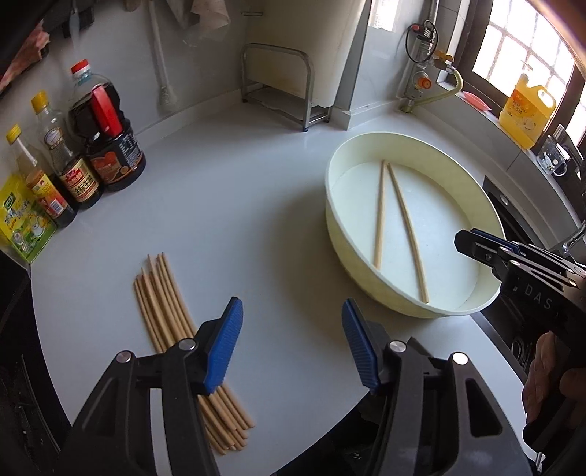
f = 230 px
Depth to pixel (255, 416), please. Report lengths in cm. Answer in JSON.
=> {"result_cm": 18.3}
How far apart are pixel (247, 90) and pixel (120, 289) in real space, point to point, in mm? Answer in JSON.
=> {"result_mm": 521}
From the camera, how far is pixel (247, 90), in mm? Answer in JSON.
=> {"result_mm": 464}
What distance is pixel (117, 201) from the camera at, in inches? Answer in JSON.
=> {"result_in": 12.2}
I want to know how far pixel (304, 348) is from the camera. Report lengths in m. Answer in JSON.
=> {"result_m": 0.225}
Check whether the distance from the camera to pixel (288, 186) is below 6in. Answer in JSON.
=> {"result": false}
